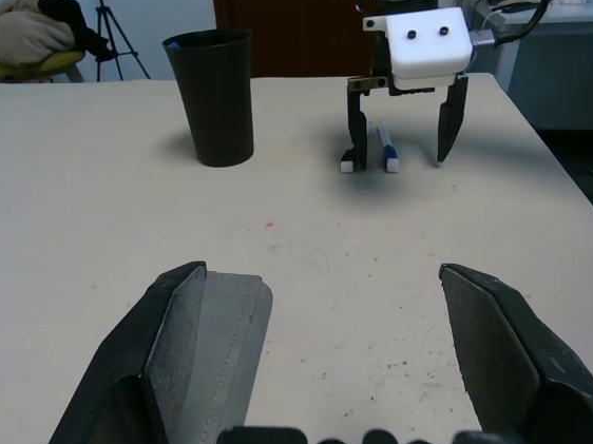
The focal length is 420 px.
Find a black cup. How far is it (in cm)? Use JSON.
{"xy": [210, 61], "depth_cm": 34.3}
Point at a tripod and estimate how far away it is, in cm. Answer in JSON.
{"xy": [104, 12], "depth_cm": 191.8}
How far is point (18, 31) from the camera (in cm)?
130.4
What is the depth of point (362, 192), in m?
0.351
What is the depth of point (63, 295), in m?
0.273
